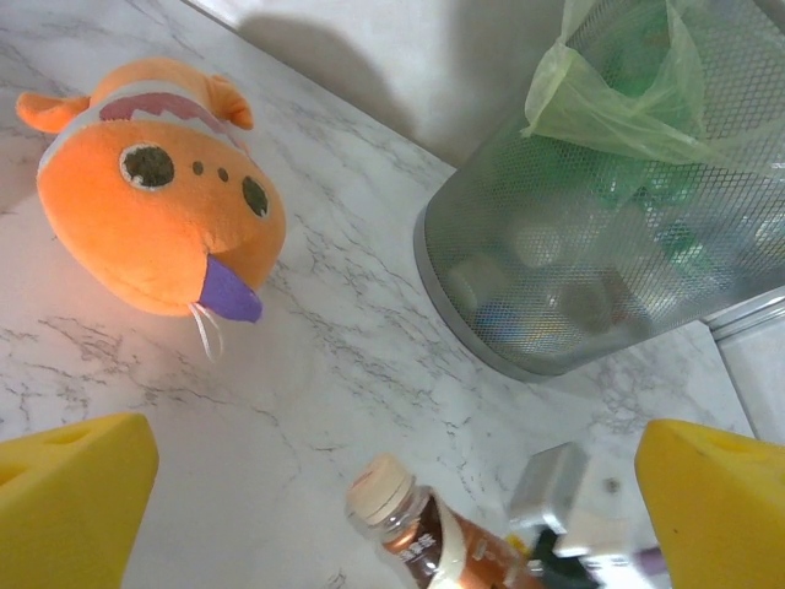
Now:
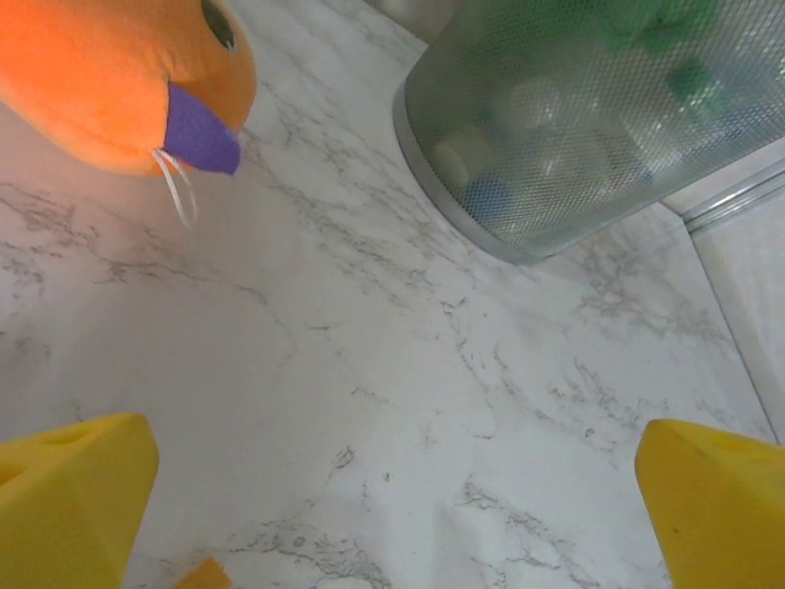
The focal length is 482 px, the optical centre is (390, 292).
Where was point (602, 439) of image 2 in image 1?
hidden
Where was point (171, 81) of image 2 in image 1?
[210, 253]
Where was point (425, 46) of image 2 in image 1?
[450, 169]
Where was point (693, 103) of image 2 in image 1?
[680, 261]
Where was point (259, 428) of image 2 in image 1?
[258, 550]
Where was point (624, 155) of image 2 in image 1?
[620, 298]
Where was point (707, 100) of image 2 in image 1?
[692, 259]
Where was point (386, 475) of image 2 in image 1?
out of view
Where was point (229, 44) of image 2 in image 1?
[263, 212]
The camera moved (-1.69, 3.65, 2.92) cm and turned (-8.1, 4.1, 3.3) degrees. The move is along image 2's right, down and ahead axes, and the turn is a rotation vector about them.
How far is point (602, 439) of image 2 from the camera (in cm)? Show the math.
Same point in image 1: hidden, so can't triangulate
Depth by eye ≈ 38.3 cm
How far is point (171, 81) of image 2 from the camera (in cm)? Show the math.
Same point in image 1: (210, 253)
Lens distortion: small
With the camera's turn undone = (210, 253) rotated by (8.1, -4.1, -3.3) degrees = (161, 193)
Shift in y = 193 - 81 = 112 px
Pixels from centre = 193 - 292 = -99 px
Depth = (focal length * move down - pixels from centre * move ahead) / shift = (482 * 3.65 - (-99) * 2.92) / 112 = (1759.3 - (-289.08)) / 112 = 2048.38 / 112 = 18.3 cm
